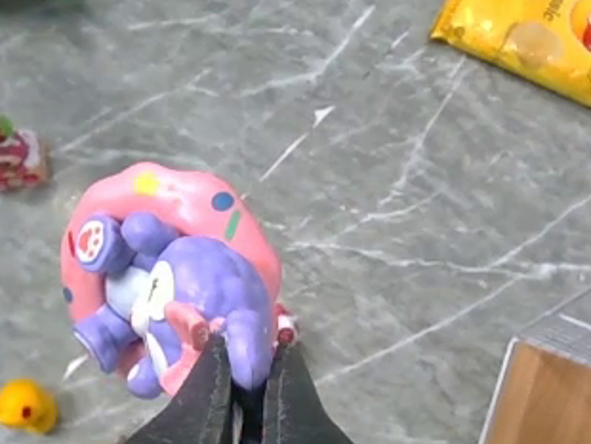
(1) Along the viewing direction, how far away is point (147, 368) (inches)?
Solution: Close to 7.0in.
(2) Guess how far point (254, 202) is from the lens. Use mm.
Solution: Maybe 640mm.
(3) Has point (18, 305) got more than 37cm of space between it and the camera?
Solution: yes
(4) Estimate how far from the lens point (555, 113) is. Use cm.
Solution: 68.2cm.
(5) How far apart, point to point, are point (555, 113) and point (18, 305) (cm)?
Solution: 49.5cm
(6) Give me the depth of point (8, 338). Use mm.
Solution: That's 590mm.
